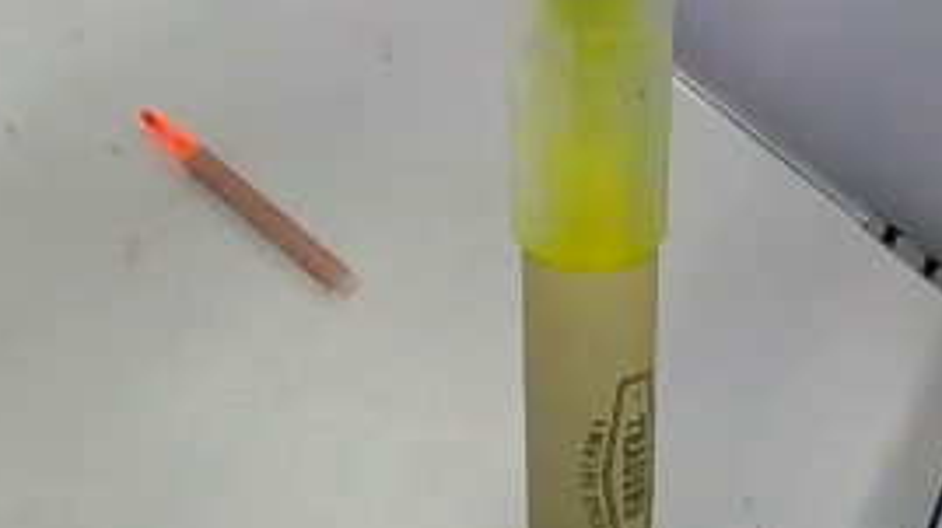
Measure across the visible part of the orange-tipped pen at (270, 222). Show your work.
Physical size ≈ 10.8 cm
Endpoints: (141, 114), (350, 289)
Apparent size = √((350 - 141)² + (289 - 114)²) = 273 px
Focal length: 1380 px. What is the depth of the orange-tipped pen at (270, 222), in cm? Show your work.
Depth = focal length · physical size / apparent size = 1380 · 10.8 / 273 = 54.6 cm
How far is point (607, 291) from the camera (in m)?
0.105
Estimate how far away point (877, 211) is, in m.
0.804
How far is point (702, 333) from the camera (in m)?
0.641
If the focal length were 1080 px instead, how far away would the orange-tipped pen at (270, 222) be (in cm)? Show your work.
Depth = focal length · physical size / apparent size = 1080 · 10.8 / 273 = 42.7 cm
